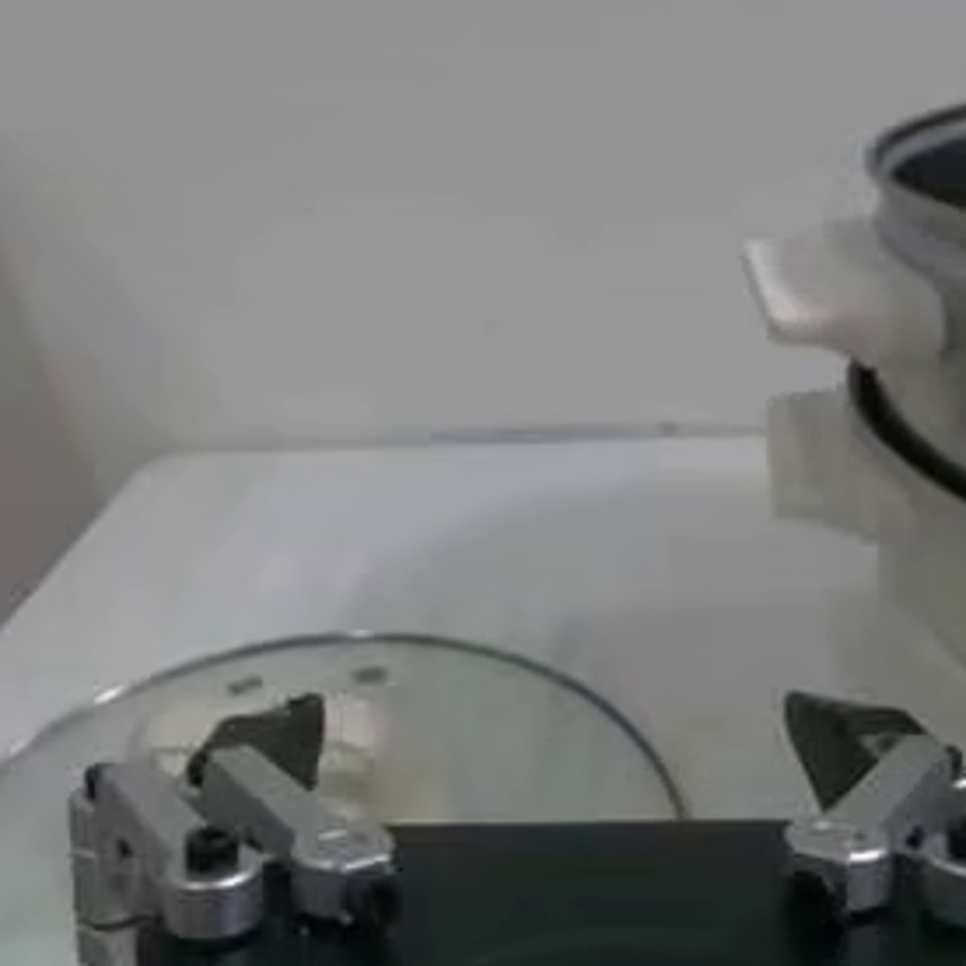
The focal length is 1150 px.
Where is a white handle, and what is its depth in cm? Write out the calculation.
Location: (848, 302)
Opposite edges: (764, 314), (925, 281)
Apparent size = sqrt((925 - 764)**2 + (314 - 281)**2) = 164 px
Physical size ~ 4.2 cm
Depth = focal length * physical size / apparent size = 1150 * 4.2 / 164 = 29.5 cm
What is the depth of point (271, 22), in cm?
63.4
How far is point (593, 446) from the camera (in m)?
0.694
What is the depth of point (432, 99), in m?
0.642
